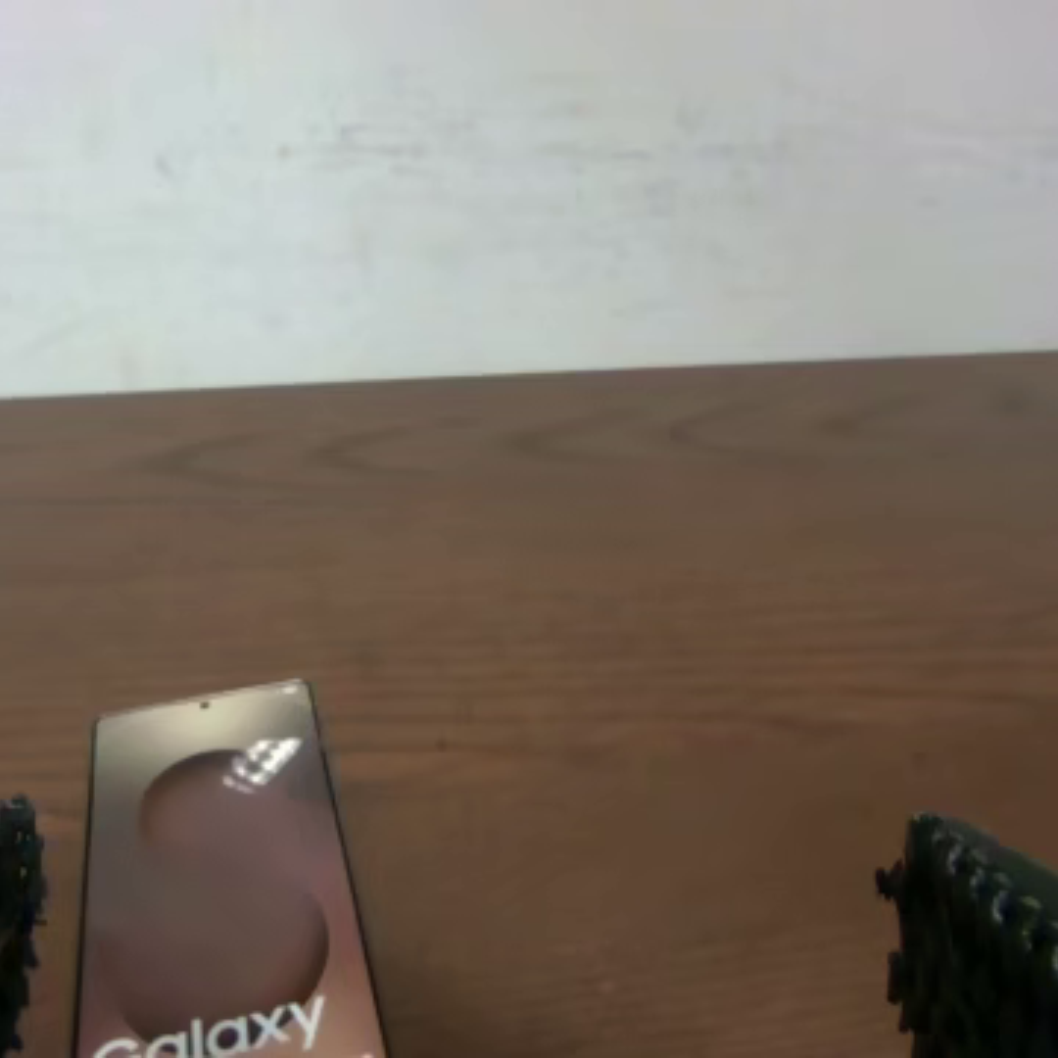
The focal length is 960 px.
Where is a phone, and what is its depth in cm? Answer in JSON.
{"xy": [224, 971], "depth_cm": 26.0}
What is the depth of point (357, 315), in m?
0.590
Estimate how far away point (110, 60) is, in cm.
49.0
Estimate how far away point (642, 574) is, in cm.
44.1
